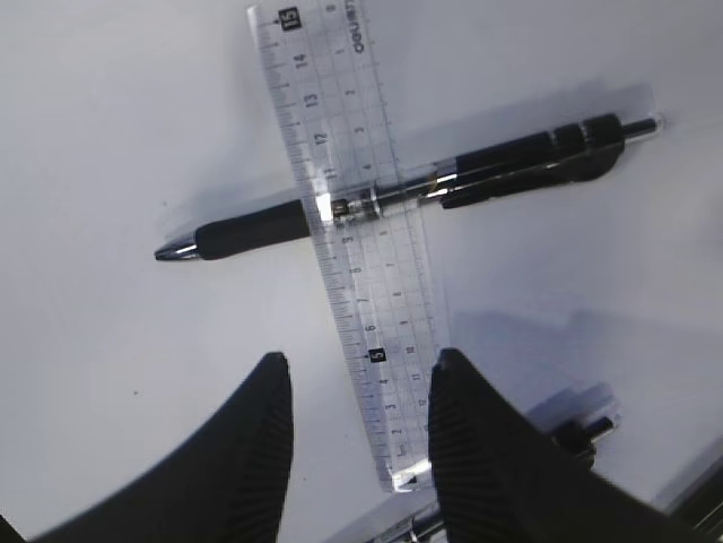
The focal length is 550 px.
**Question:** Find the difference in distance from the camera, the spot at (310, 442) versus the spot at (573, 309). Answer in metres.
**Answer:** around 0.028 meters

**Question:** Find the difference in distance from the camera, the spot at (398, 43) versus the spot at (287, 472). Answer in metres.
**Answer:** around 0.041 meters

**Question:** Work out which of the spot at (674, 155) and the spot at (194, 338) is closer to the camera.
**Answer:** the spot at (674, 155)

